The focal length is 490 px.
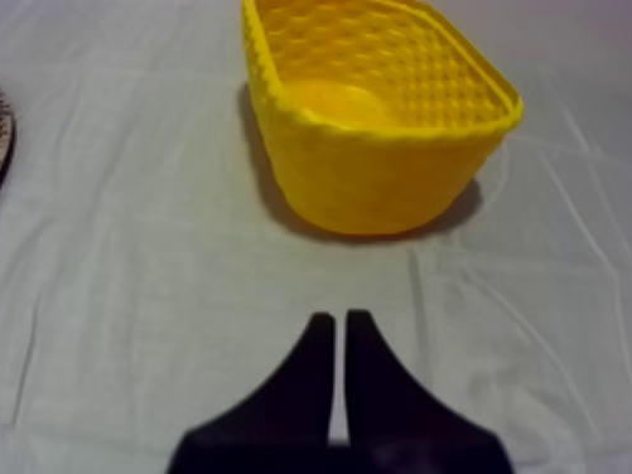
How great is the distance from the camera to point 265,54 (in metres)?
0.291

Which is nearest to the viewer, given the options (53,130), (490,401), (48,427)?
(48,427)

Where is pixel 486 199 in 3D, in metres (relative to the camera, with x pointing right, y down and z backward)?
(0.144, -0.032, -0.399)

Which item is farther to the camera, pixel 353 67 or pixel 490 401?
pixel 353 67

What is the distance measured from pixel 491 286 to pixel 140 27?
1.501ft

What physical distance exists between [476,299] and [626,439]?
153 mm

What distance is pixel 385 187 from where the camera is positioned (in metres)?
0.297

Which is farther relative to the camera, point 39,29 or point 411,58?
point 39,29

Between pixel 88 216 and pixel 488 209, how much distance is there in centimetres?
31.3

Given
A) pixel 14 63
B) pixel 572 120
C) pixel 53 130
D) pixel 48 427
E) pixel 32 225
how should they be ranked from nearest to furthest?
pixel 48 427
pixel 32 225
pixel 53 130
pixel 14 63
pixel 572 120

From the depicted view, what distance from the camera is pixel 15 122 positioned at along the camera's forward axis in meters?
0.370

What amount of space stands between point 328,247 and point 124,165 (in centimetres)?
17.1

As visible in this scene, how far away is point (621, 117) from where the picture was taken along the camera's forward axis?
566 mm

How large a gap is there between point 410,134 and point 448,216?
5.25 inches

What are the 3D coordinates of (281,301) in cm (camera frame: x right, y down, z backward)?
(-2.1, 4.0, -30.4)

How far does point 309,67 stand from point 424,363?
295 mm

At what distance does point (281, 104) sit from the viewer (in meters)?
0.265

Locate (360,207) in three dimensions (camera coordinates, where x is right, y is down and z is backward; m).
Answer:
(0.028, -0.019, -0.315)

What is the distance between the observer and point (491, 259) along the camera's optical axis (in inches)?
13.98

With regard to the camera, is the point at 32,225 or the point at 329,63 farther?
the point at 329,63

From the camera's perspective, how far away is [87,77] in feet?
1.390

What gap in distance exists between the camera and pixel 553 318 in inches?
12.92

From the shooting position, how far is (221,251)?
32.1 centimetres
